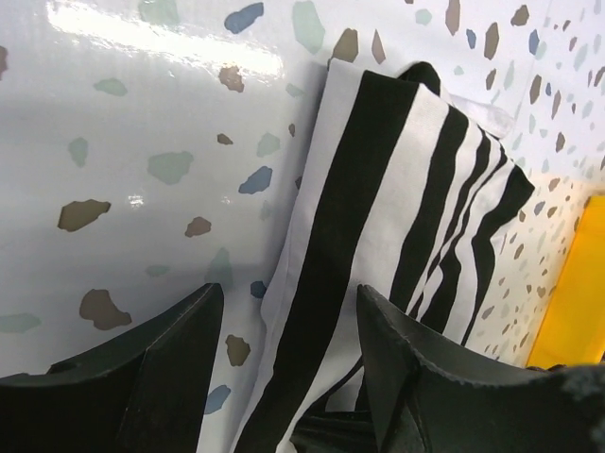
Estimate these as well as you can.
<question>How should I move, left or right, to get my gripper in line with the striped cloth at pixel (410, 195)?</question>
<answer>right</answer>
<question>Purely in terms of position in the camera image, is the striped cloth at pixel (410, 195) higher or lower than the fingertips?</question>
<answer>higher</answer>
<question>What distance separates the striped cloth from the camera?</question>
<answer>about 0.160 m</answer>
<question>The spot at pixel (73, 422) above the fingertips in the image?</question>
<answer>no</answer>
